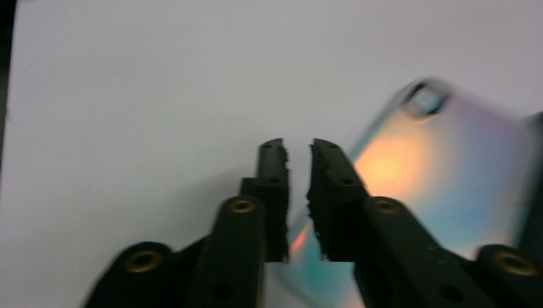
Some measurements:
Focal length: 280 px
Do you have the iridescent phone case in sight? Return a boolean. True
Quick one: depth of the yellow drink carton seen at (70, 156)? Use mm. No yellow drink carton in view, so I can't say.
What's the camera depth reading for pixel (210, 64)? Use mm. Along the camera's viewing axis, pixel (210, 64) is 190 millimetres out.
